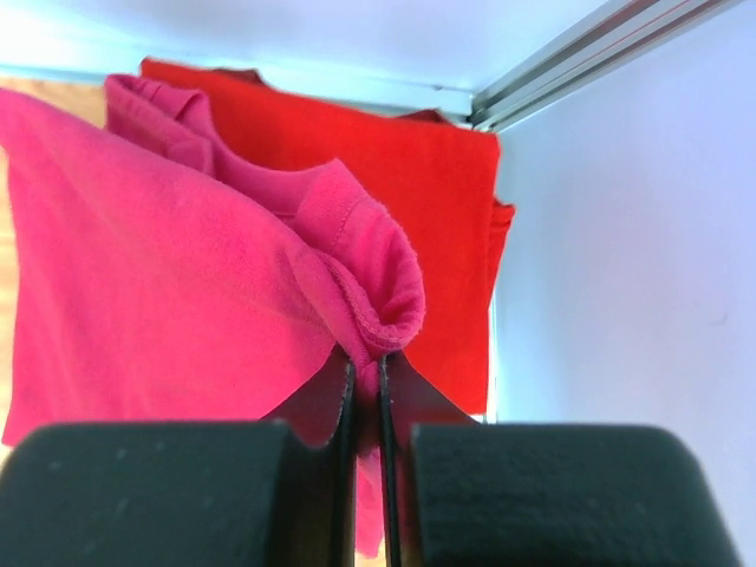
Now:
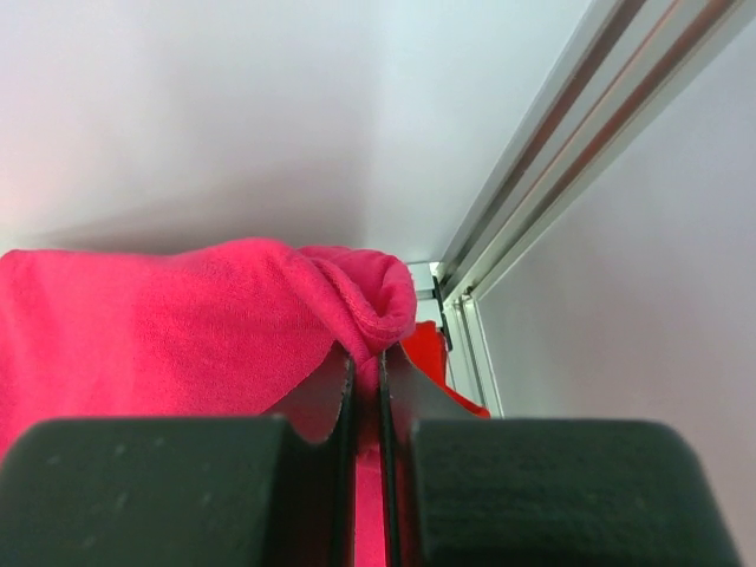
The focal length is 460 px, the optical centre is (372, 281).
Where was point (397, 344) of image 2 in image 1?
on the gripper
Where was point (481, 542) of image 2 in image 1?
on the gripper
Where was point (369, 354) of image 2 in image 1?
on the gripper
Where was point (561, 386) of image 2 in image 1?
[566, 198]
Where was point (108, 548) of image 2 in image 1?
on the gripper
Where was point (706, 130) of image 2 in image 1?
out of view
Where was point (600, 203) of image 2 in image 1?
[655, 67]
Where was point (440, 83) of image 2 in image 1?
out of view
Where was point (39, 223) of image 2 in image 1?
out of view
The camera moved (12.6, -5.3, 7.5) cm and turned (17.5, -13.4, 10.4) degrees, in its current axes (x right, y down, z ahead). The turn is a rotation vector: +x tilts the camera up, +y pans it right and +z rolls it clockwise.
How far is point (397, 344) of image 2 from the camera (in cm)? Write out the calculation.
Same point in image 1: it moves with the camera, so can't triangulate
Depth ≈ 13.0 cm
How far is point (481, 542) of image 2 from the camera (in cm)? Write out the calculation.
Same point in image 1: it moves with the camera, so can't triangulate
Depth ≈ 2.9 cm
